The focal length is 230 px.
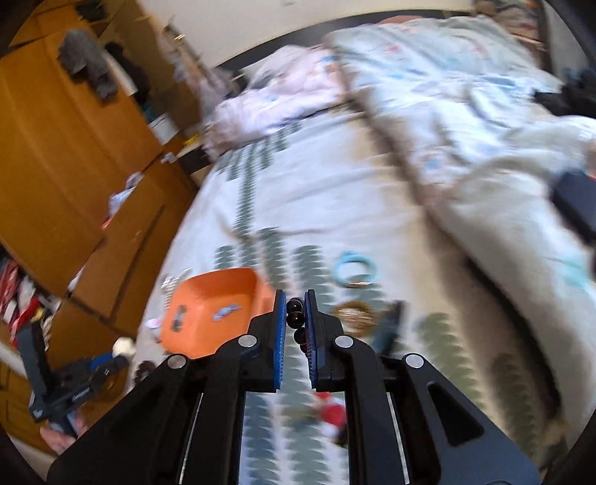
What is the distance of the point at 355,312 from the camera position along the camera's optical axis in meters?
0.285

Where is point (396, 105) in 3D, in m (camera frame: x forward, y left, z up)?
(0.515, -0.285, 0.371)

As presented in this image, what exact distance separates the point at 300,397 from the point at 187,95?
6.446 feet

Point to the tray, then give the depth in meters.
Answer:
(209, 325), 0.390 meters

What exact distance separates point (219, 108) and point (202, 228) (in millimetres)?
672

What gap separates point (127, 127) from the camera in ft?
3.668

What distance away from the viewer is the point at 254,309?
288 millimetres

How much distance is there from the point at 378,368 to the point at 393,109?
619mm

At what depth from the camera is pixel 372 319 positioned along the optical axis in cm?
27.0

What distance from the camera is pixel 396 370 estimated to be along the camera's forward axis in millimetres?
65

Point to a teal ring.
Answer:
[356,271]

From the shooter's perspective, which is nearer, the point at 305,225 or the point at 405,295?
the point at 405,295

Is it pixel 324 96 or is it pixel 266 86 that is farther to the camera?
pixel 266 86

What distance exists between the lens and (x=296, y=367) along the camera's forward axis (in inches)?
10.55

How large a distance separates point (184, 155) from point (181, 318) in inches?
60.14

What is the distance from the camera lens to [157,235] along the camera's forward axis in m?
1.189

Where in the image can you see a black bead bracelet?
[296,317]

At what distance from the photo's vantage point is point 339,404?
8.09 inches

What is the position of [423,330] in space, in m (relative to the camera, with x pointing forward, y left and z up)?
(0.238, -0.160, -0.112)

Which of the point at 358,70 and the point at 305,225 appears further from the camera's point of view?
the point at 358,70
